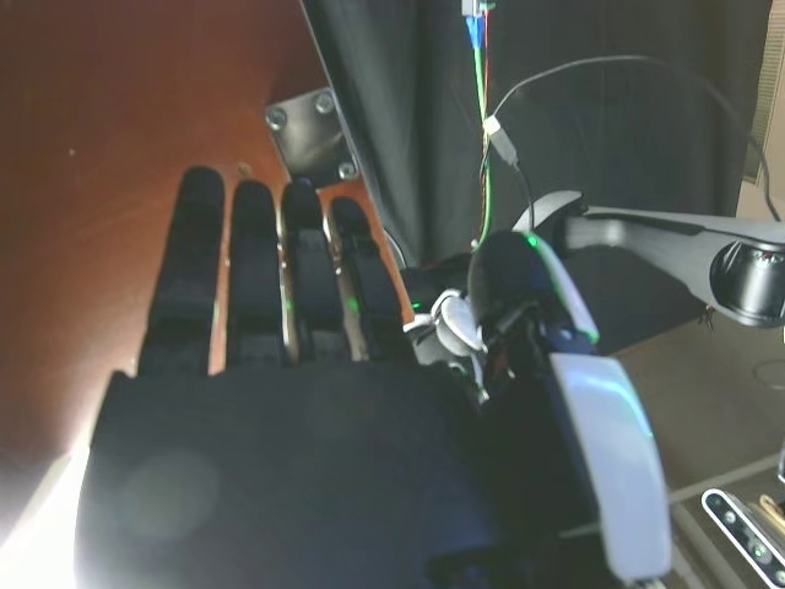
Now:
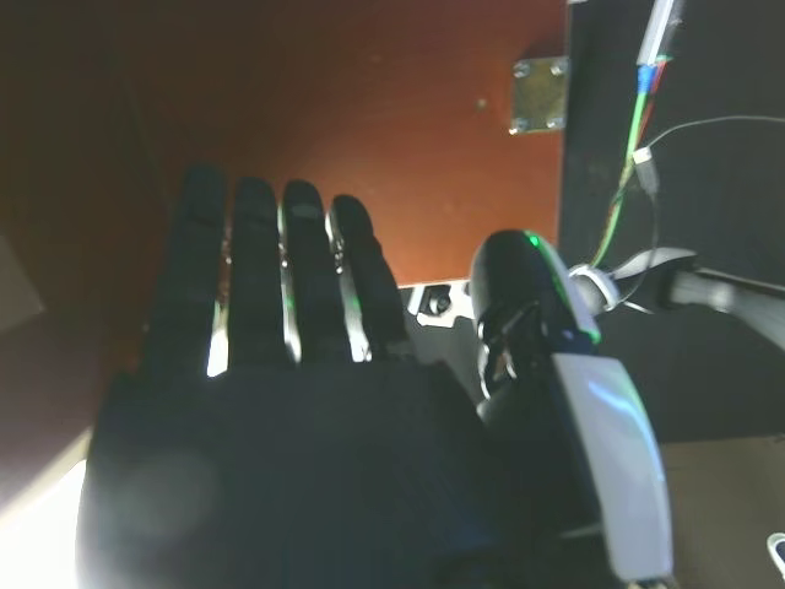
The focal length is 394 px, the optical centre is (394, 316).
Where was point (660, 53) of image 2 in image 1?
[481, 2]
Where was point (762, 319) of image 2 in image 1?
[655, 252]
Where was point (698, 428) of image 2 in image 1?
[631, 333]
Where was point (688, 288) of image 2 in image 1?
[581, 233]
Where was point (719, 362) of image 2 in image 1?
[634, 269]
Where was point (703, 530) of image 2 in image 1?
[661, 405]
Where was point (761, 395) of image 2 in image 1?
[678, 287]
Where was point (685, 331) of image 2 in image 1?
[596, 251]
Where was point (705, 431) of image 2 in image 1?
[638, 333]
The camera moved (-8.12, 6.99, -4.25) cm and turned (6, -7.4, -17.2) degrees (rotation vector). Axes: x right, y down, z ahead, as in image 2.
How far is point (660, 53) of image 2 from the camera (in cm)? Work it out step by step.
In image 1: (481, 2)
Lens distortion: too large to triangulate
Depth ≈ 38.6 cm
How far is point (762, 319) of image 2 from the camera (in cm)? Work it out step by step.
In image 1: (655, 252)
Lens distortion: too large to triangulate
Depth ≈ 45.0 cm
